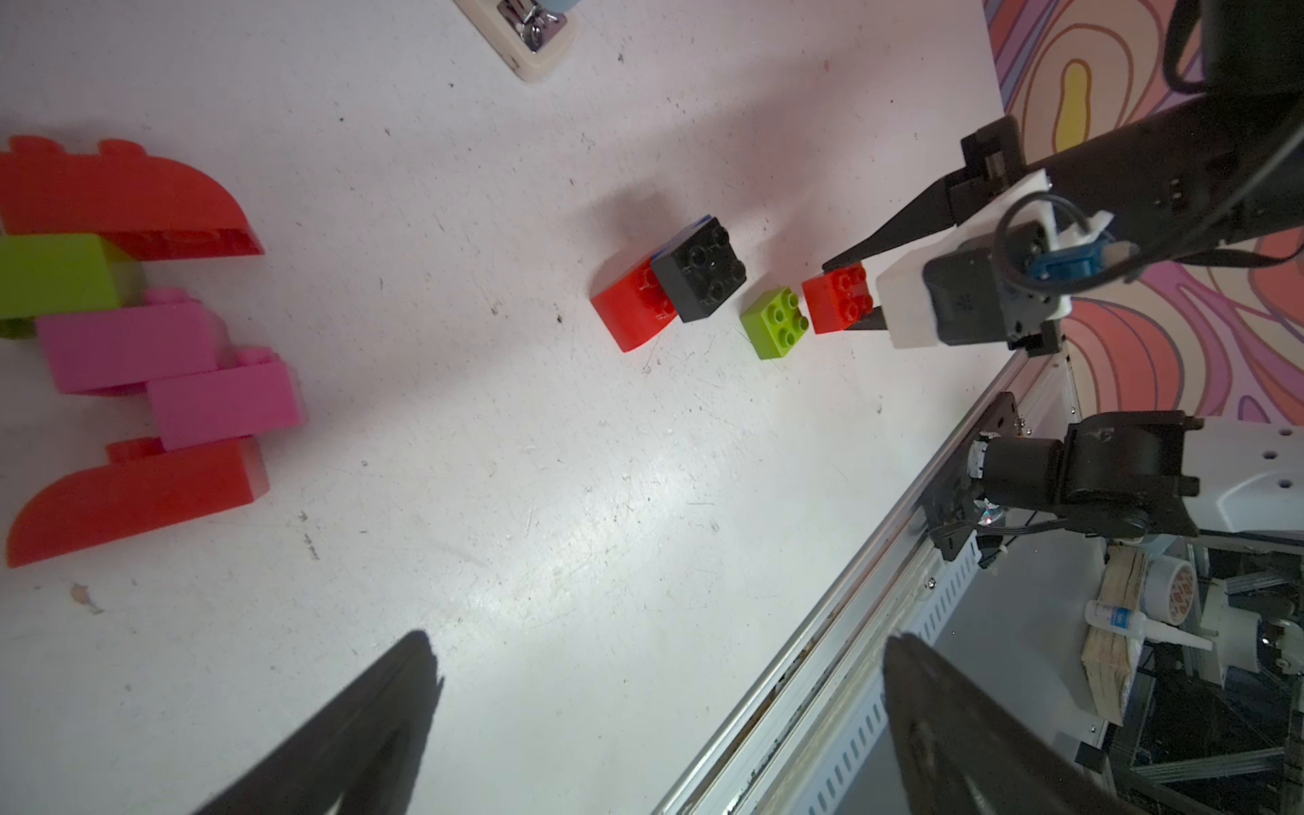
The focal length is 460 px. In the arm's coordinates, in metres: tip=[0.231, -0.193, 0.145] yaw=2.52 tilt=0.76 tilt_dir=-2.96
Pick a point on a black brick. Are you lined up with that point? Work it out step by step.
Black brick: at (698, 269)
Going straight down, the gripper lands at: (491, 535)
Error right in the picture: about 0.074 m
Error up in the picture: about 0.112 m
Picture right, in the arm's axes = (cos(yaw), sin(yaw)) = (cos(2.52), sin(2.52)) = (-0.813, 0.582)
Picture up, in the arm's axes = (-sin(yaw), cos(yaw)) = (-0.582, -0.813)
Move = error right * picture right + error up * picture up = 0.074 * (-0.813, 0.582) + 0.112 * (-0.582, -0.813) = (-0.125, -0.048) m
Target = tip + move = (0.231, -0.193) + (-0.125, -0.048) = (0.106, -0.241) m
Distance to move = sqrt((-0.125)^2 + (-0.048)^2) = 0.134 m
Lined up (within 0.02 m)? 0.134 >= 0.02, so no
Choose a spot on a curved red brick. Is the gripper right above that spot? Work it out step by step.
Curved red brick: at (629, 314)
Going straight down, the gripper lands at: (491, 535)
Error right in the picture: about 0.061 m
Error up in the picture: about 0.099 m
Picture right, in the arm's axes = (cos(yaw), sin(yaw)) = (cos(2.52), sin(2.52)) = (-0.813, 0.582)
Picture up, in the arm's axes = (-sin(yaw), cos(yaw)) = (-0.582, -0.813)
Move = error right * picture right + error up * picture up = 0.061 * (-0.813, 0.582) + 0.099 * (-0.582, -0.813) = (-0.107, -0.045) m
Target = tip + move = (0.231, -0.193) + (-0.107, -0.045) = (0.124, -0.238) m
Distance to move = sqrt((-0.107)^2 + (-0.045)^2) = 0.116 m
Lined up (within 0.02 m)? 0.116 >= 0.02, so no
